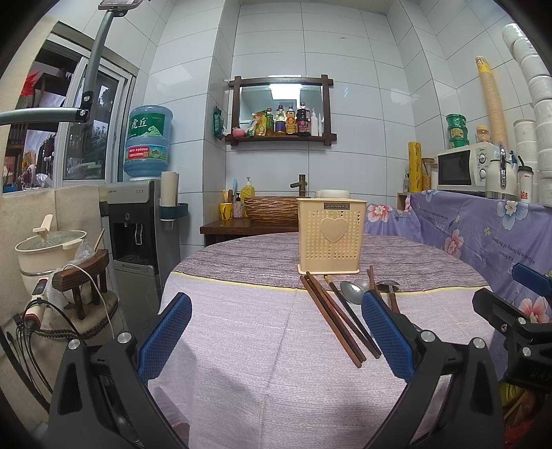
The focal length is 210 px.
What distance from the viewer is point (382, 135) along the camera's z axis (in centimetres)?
132.8

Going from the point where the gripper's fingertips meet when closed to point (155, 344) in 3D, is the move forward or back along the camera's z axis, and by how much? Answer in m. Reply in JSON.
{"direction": "back", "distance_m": 0.065}

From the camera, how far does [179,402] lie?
0.129m

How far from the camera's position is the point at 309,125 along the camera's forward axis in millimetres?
1267

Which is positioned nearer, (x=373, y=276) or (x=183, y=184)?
(x=373, y=276)

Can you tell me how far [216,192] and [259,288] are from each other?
1052 millimetres

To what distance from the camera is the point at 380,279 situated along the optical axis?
1.270 feet

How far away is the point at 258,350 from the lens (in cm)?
20.7

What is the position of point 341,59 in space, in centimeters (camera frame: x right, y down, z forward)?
(52.4, -138.8, 122.5)

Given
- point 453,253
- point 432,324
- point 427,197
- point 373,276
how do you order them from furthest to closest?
1. point 427,197
2. point 453,253
3. point 373,276
4. point 432,324

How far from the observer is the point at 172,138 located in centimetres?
104.5

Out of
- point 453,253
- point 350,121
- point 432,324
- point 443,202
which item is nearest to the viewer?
point 432,324

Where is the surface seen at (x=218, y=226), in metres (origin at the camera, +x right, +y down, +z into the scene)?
(-0.301, -0.027, 1.070)

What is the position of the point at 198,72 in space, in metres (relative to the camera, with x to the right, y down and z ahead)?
(-0.479, -0.980, 0.959)

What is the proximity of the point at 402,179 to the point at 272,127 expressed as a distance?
1.035m

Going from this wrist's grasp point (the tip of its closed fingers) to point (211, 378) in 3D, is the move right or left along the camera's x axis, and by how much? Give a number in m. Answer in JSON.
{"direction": "left", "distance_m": 0.063}

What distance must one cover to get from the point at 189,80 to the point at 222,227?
0.939 meters

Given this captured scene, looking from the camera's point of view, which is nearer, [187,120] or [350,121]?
[187,120]

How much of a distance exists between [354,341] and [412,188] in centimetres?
134.6

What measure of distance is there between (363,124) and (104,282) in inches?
67.86

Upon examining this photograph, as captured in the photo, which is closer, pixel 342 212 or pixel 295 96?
pixel 342 212

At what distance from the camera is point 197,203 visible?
1103mm

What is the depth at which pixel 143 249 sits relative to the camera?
2.929ft

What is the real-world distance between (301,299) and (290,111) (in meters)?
1.336

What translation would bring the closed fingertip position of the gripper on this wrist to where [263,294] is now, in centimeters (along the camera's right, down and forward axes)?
(-2.2, 7.0, 21.7)

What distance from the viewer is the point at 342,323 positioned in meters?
0.249

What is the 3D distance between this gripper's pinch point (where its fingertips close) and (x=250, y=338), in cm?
13.8
